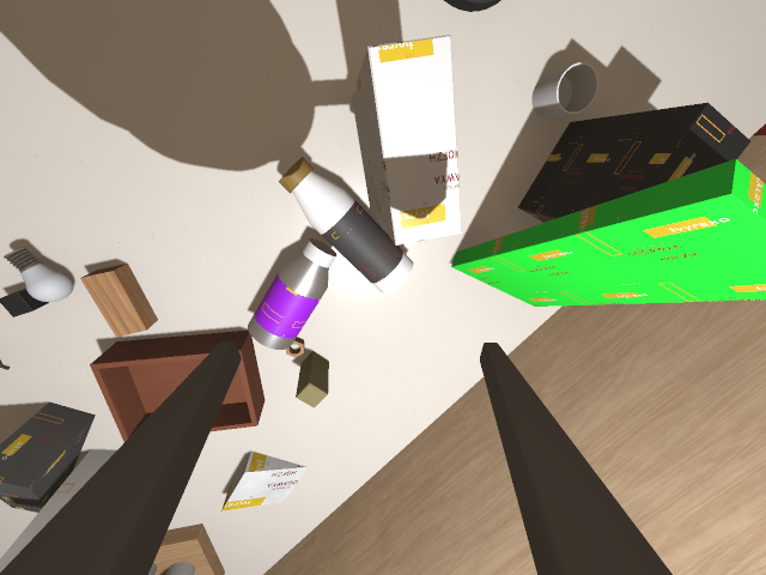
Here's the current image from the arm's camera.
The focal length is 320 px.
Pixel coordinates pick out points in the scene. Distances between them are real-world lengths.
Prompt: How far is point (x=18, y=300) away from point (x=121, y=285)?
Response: 0.09 m.

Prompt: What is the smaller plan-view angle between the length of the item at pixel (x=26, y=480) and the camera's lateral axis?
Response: 58 deg.

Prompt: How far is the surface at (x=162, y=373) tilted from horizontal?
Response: 0 deg.

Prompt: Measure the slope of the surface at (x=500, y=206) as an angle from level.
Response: 0 deg.

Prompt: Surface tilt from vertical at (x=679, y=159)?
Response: 90 deg.

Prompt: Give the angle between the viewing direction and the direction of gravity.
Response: 24 deg.

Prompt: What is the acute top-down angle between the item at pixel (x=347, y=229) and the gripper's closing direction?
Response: 48 deg.

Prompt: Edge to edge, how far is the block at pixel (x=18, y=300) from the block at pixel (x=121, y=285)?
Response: 0.05 m.

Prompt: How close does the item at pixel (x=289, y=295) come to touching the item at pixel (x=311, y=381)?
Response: 0.03 m.

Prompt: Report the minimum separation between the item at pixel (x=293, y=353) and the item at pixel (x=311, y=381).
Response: 0.01 m.

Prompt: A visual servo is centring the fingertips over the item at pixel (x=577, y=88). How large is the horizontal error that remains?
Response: 0.23 m.

